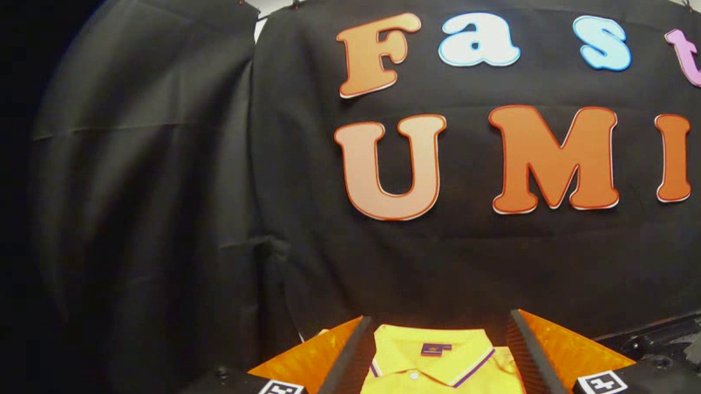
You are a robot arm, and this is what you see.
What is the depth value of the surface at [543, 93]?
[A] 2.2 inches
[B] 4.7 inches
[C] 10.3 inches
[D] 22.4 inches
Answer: D
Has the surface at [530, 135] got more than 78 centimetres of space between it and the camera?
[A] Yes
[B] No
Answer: B
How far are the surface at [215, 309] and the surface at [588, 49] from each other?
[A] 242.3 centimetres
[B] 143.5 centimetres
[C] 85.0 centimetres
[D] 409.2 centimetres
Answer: B
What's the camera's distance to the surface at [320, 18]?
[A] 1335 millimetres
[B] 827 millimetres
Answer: B
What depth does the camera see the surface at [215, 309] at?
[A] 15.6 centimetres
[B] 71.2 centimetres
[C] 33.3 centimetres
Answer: B
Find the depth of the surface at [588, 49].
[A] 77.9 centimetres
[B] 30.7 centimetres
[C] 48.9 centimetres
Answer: C
